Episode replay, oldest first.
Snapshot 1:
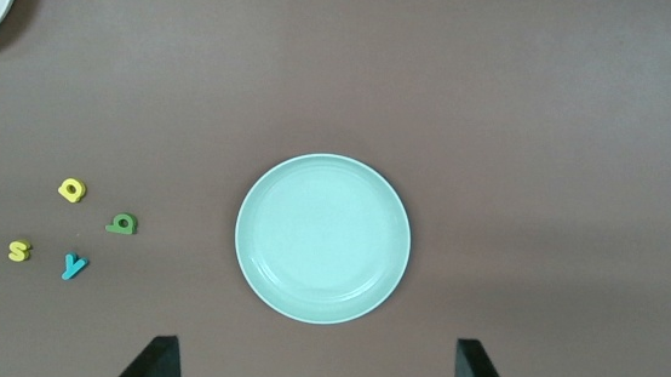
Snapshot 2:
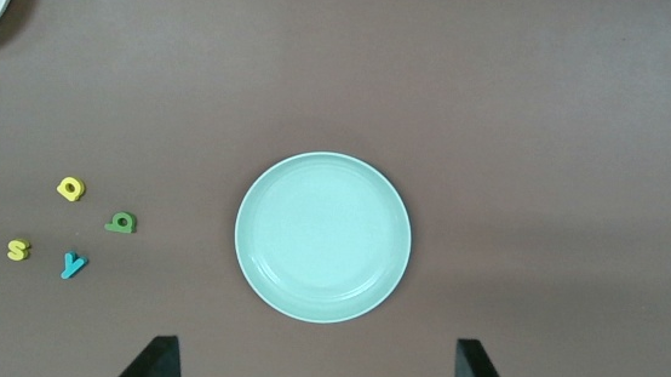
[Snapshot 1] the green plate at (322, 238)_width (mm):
200
